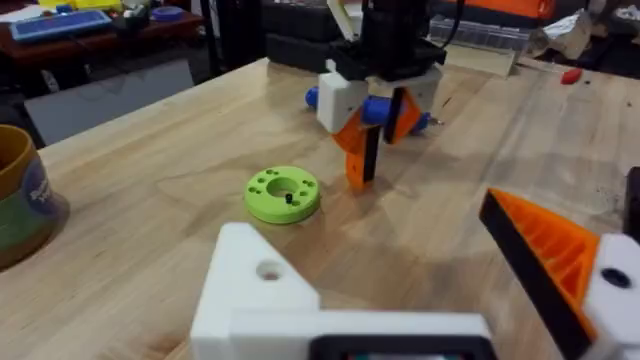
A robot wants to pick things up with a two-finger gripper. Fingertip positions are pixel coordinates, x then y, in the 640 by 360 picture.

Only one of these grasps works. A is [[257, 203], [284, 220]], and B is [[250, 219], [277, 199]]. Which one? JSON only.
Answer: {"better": "B", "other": "too_narrow"}

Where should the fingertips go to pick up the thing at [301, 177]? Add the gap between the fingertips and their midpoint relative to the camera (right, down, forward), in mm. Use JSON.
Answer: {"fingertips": [[280, 195], [286, 232]], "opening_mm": 62, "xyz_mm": [-38, 34, 414]}

